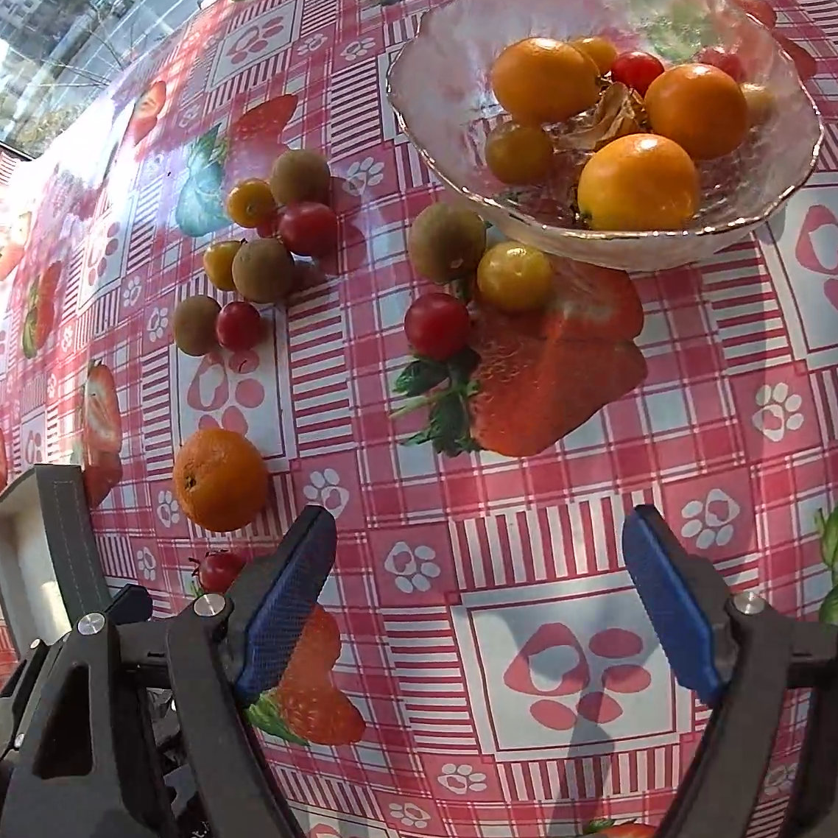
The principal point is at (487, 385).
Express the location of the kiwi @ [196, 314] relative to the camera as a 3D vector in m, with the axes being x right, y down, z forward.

(-0.116, -0.032, 0.159)

